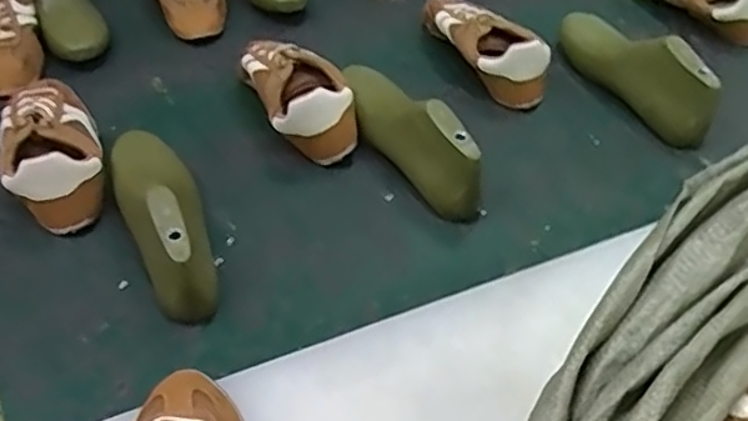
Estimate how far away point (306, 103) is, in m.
0.788
